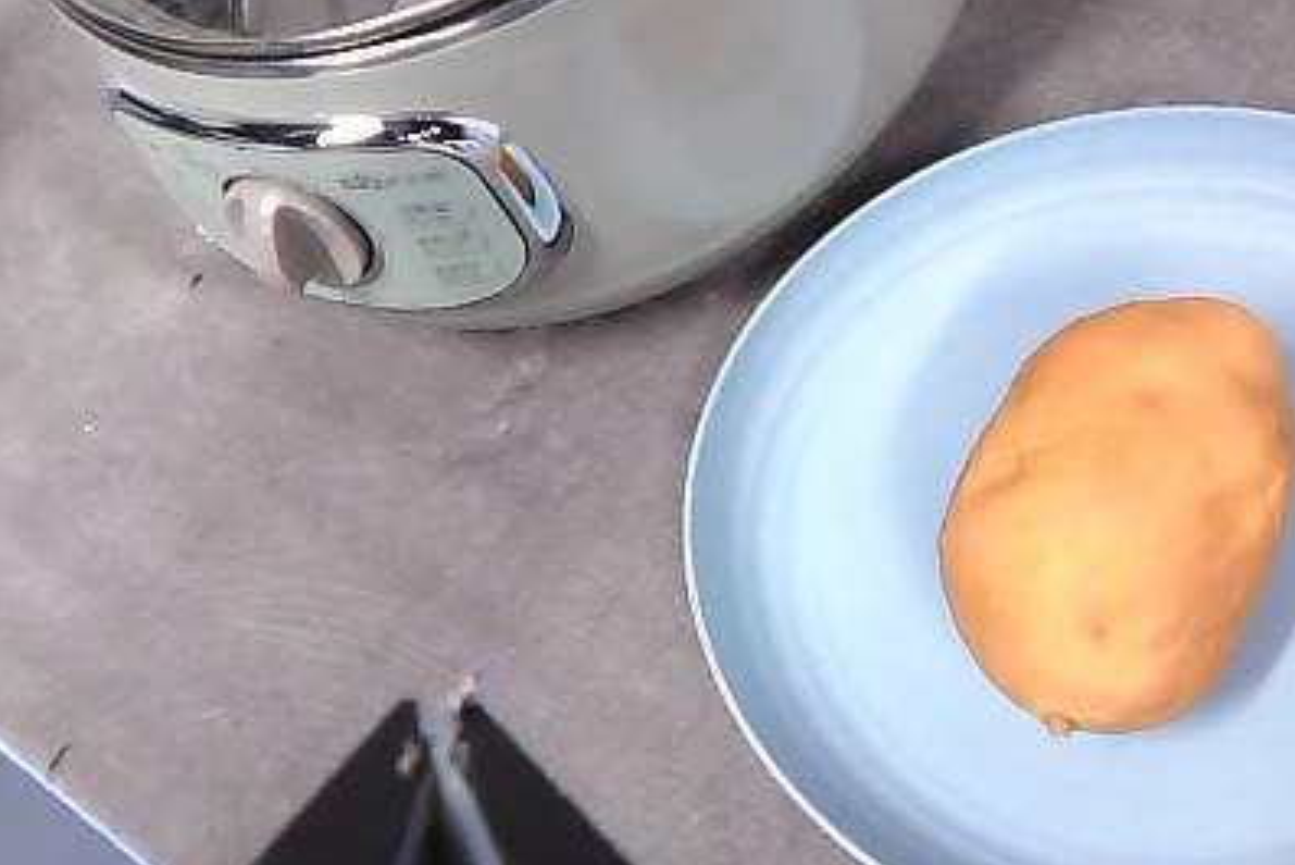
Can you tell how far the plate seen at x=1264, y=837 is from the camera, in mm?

Maybe 304 mm.

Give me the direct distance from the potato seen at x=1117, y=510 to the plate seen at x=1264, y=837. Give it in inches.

About 3.1 in apart.

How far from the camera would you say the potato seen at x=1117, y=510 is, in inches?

I'd say 11.3 in.

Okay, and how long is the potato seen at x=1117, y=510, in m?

0.092 m or so.

